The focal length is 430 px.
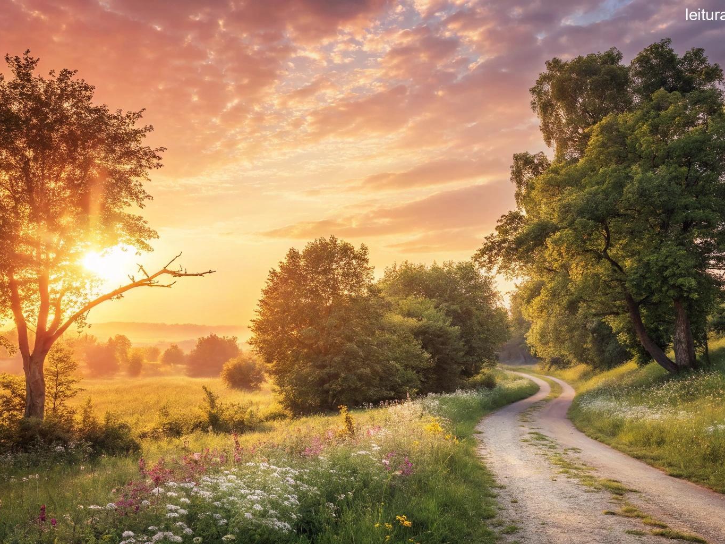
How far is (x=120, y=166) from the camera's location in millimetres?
20396

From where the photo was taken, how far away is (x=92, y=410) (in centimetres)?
1948

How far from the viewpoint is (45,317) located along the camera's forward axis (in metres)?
18.6

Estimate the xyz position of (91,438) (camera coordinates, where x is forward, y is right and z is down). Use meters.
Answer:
(16.66, -10.94, 6.69)

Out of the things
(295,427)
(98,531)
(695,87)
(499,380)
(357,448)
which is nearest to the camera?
(98,531)

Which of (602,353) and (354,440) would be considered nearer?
(354,440)

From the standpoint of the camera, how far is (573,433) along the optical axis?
65.5 ft

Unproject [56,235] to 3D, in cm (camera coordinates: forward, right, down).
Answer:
(1836, -1363, -161)

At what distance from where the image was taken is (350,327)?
31.3 meters

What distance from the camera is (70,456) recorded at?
1496cm

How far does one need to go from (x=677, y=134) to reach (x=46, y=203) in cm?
3111

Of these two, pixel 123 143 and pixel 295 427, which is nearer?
pixel 295 427

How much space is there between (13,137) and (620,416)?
93.9 ft

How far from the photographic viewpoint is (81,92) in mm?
18824

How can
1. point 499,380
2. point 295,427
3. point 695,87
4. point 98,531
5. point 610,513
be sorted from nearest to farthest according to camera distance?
point 98,531
point 610,513
point 295,427
point 695,87
point 499,380

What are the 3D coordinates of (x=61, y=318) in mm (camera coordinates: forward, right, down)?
(19386, -14137, 2190)

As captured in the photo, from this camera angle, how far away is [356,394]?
3013 centimetres

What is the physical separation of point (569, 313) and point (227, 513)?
37.0 metres

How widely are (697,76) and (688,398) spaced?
1944 centimetres

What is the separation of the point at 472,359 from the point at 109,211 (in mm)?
36738

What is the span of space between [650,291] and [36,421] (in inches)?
1132

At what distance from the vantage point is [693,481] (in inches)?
435
